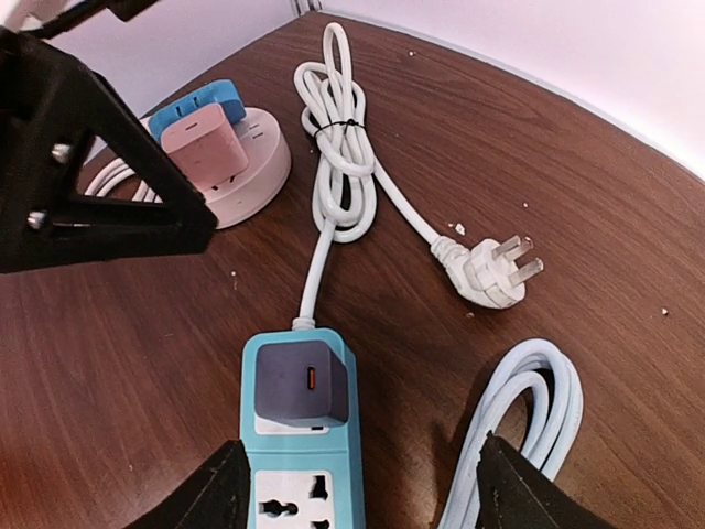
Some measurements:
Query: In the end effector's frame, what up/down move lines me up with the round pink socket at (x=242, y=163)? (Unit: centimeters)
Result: 5.4 cm up
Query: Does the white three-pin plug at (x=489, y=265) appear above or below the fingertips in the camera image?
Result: above
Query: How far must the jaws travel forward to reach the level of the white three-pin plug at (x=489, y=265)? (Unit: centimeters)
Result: approx. 9.2 cm
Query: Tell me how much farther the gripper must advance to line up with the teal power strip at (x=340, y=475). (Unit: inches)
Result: approx. 1.0 in
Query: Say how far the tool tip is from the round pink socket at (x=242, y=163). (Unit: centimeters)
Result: approx. 19.4 cm
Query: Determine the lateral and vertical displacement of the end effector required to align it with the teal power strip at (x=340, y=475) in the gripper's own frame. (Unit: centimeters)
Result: 0.9 cm left and 4.5 cm down
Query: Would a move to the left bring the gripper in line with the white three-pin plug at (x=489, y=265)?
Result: no
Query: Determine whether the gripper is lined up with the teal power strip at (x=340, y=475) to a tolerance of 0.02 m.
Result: no
